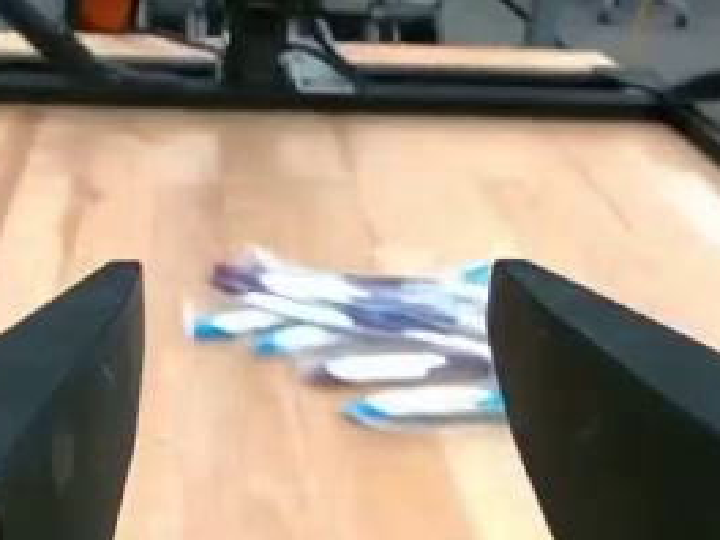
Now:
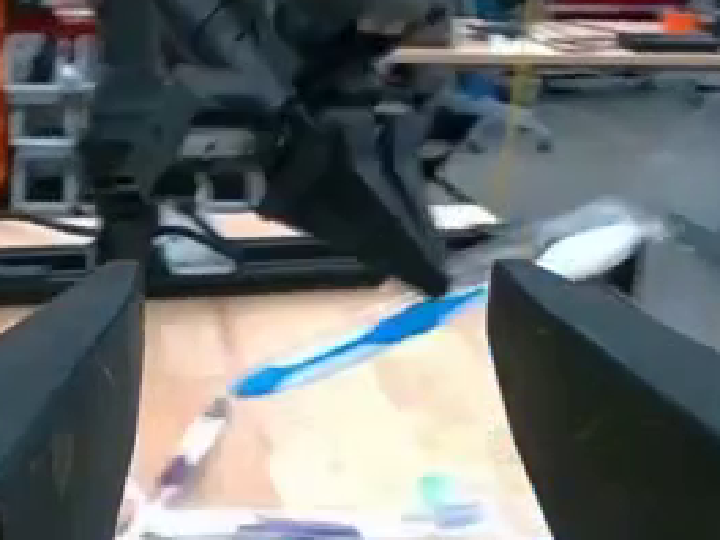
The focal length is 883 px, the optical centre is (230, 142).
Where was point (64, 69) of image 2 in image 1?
out of view
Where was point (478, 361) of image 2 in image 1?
[581, 188]
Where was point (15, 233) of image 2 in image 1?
[149, 47]
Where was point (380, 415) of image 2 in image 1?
[481, 224]
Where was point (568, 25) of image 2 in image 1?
out of view
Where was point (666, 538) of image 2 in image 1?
on the gripper
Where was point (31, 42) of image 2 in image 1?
out of view
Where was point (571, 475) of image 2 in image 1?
on the gripper
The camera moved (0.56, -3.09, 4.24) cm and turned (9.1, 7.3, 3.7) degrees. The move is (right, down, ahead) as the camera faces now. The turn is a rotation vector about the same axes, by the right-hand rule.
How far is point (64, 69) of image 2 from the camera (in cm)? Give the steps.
In image 1: out of view, so can't triangulate
Depth by eye ≈ 236.1 cm
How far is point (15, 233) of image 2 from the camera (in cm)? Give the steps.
In image 1: (149, 47)
Lens distortion: small
Without the rotation = (149, 47) rotated by (-9.1, -7.3, -3.7) degrees = (32, 196)
Parallax in y = 196 - 233 = -37 px
Pixels from centre = 196 - 142 = 54 px
Depth = (focal length * move down - pixels from centre * move ahead) / parallax = (883 * (-3.09) - 54 * 4.24) / (-37) = (-2728.47 - 228.96) / (-37) = -2957.43 / (-37) = 79.9 cm
